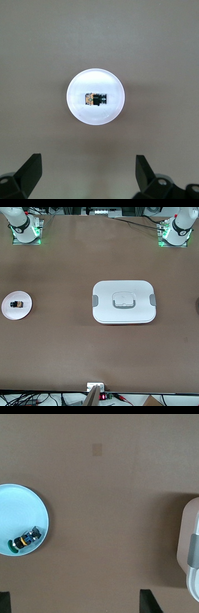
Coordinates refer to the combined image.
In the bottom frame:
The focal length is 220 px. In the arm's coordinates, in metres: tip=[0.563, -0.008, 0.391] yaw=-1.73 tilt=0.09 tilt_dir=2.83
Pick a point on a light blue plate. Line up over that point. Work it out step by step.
Light blue plate: at (4, 510)
Going straight down, the gripper lands at: (88, 509)
Gap right in the image ≈ -0.213 m
Gap up in the image ≈ 0.001 m
Image right, in the arm's axes = (cos(yaw), sin(yaw)) = (cos(-1.73), sin(-1.73)) = (-0.159, -0.987)
Image up, in the arm's axes = (-sin(yaw), cos(yaw)) = (0.987, -0.159)
Move = gap right × image right + gap up × image up = -0.213 × (-0.159, -0.987) + 0.001 × (0.987, -0.159) = (0.035, 0.210) m
New position = tip + move = (0.563, -0.008) + (0.035, 0.210) = (0.598, 0.202) m
Length of the move = √(0.035² + 0.210²) = 0.213 m
Already lined up (within 0.02 m)? 0.213 ≥ 0.02, so no
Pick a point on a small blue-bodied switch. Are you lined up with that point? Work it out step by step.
Small blue-bodied switch: at (27, 539)
Going straight down, the gripper lands at: (88, 509)
Gap right in the image ≈ -0.147 m
Gap up in the image ≈ -0.066 m
Image right, in the arm's axes = (cos(yaw), sin(yaw)) = (cos(-1.73), sin(-1.73)) = (-0.159, -0.987)
Image up, in the arm's axes = (-sin(yaw), cos(yaw)) = (0.987, -0.159)
Move = gap right × image right + gap up × image up = -0.147 × (-0.159, -0.987) + (-0.066) × (0.987, -0.159) = (-0.042, 0.156) m
New position = tip + move = (0.563, -0.008) + (-0.042, 0.156) = (0.521, 0.148) m
Length of the move = √((-0.042)² + 0.156²) = 0.162 m
Lined up (within 0.02 m)? 0.162 ≥ 0.02, so no
